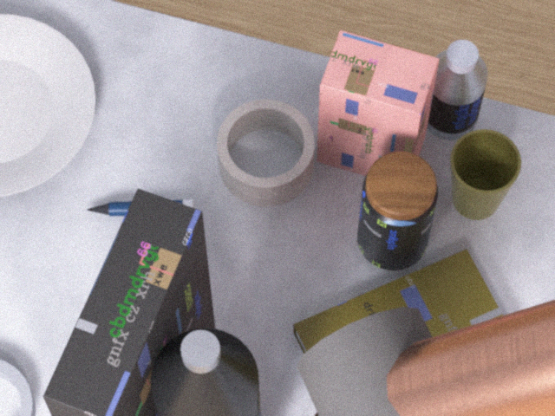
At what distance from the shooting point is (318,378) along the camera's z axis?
1.210 metres

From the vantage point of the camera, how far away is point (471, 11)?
2.512 metres

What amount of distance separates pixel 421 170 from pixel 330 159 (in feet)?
0.529

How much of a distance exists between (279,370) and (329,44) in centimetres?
98.5

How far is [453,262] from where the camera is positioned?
161.3cm

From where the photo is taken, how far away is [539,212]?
1658 millimetres

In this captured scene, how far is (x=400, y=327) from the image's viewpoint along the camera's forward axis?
3.957 feet

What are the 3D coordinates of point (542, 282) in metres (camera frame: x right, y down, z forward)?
(0.260, 0.073, 1.629)

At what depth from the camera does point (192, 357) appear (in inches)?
50.12

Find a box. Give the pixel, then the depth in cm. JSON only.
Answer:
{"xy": [373, 102], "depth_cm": 152.4}

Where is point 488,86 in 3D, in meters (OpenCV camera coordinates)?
(0.313, -0.180, 2.462)

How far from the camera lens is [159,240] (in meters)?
1.334

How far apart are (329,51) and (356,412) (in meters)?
1.356

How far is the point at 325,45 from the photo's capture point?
8.169 feet

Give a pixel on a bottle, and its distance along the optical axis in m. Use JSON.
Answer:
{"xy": [205, 376], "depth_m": 1.291}

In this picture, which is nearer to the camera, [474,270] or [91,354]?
[91,354]

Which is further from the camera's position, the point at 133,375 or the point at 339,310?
the point at 339,310

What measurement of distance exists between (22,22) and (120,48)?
0.104 metres
